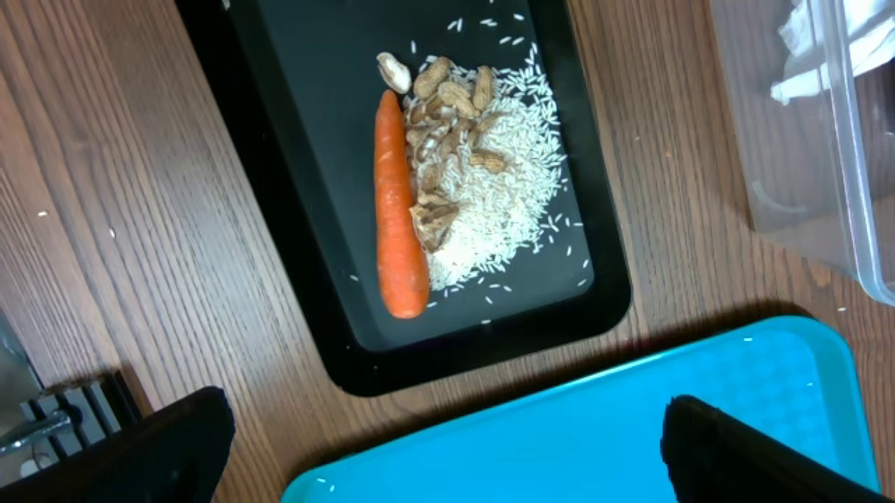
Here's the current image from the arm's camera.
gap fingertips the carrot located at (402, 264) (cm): 18
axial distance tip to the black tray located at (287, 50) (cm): 22
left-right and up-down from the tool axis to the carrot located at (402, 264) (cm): left: 3, down: 5
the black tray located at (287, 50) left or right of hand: left
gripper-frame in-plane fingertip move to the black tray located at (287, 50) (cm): left: 10, up: 6
